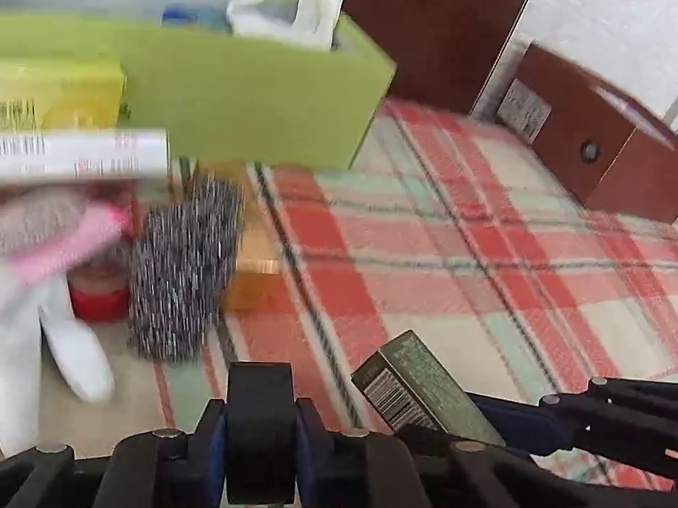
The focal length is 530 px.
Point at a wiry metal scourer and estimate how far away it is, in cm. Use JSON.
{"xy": [182, 258], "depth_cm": 20.8}
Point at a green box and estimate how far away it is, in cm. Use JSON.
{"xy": [230, 98], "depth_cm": 29.9}
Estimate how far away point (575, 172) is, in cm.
48.8
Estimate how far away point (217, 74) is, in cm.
28.4
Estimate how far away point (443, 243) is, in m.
0.36
